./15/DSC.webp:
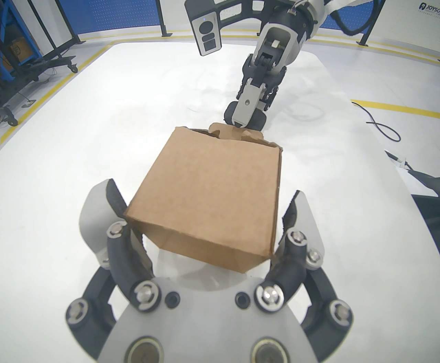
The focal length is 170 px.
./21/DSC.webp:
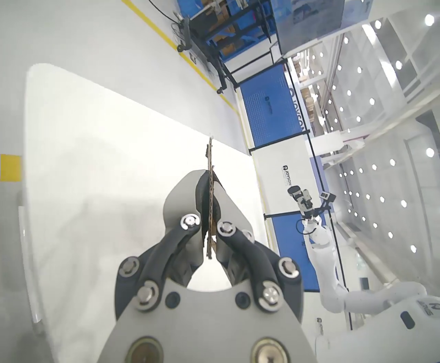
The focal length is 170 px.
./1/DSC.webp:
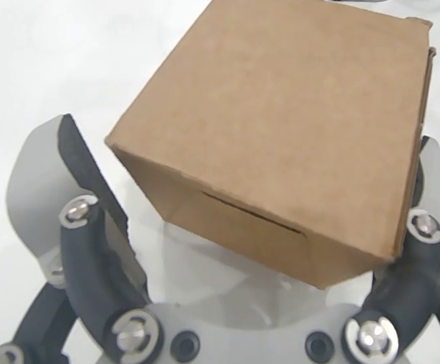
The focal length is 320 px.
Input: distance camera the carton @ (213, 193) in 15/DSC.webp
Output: Approximately 0.10 metres.
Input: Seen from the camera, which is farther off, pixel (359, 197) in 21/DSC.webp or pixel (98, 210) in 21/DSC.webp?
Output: Pixel (359, 197) in 21/DSC.webp.
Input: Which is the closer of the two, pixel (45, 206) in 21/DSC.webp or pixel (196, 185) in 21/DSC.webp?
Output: Pixel (196, 185) in 21/DSC.webp.
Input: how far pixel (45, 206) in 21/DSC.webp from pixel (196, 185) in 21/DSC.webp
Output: Approximately 0.17 metres.
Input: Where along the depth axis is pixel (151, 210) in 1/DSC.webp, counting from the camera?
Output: Approximately 0.17 metres.
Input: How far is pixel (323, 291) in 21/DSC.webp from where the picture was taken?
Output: Approximately 0.72 metres.
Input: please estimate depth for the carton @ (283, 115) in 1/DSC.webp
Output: Approximately 0.09 metres.
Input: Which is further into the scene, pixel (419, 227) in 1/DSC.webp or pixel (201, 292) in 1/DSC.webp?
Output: Pixel (201, 292) in 1/DSC.webp.
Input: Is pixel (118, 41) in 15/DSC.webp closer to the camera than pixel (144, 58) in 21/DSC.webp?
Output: No.
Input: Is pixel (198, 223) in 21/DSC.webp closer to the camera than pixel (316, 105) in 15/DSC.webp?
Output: Yes.
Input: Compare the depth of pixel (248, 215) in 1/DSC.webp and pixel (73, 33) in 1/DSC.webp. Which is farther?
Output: Pixel (73, 33) in 1/DSC.webp.
